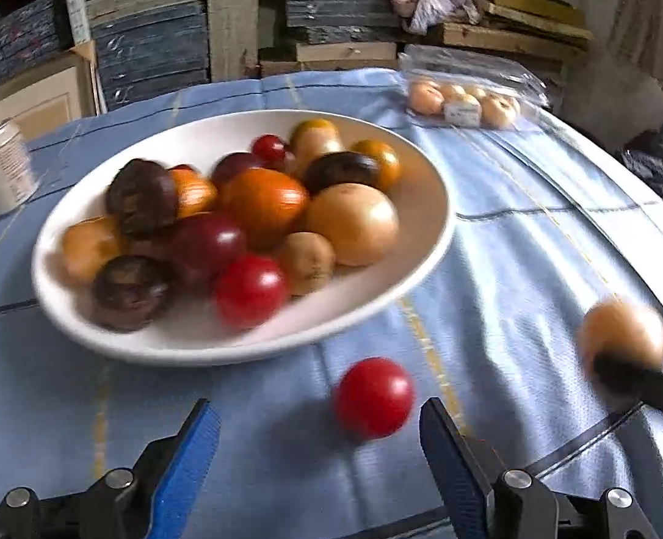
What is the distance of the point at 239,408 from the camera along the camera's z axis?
148mm

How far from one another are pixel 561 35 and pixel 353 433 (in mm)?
1657

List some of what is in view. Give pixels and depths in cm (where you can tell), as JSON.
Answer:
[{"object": "loose red fruit", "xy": [375, 397], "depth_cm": 12.6}, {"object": "tan fruit", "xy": [625, 329], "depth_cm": 11.1}, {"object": "pale can", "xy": [2, 174]}, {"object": "tabletop", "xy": [533, 235], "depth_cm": 24.3}, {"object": "white bowl", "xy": [389, 277]}]

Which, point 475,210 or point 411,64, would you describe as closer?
point 475,210

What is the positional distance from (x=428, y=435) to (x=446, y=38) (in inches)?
51.11

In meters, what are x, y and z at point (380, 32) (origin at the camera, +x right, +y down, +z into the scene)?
(0.172, -0.835, 1.120)

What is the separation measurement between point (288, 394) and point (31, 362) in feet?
0.495

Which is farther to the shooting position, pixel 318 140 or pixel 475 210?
pixel 475 210

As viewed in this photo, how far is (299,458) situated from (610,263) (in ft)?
0.833

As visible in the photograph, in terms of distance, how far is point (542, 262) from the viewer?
221mm

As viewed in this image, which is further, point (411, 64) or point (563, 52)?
point (563, 52)

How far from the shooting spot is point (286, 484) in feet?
0.408

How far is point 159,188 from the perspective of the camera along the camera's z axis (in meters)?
0.167

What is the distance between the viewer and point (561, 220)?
0.261m

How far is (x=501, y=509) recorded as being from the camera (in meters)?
0.063

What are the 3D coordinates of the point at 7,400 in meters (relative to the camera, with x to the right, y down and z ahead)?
(-0.177, 0.065, 0.137)

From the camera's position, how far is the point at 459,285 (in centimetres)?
20.2

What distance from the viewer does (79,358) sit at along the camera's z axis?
16.2 cm
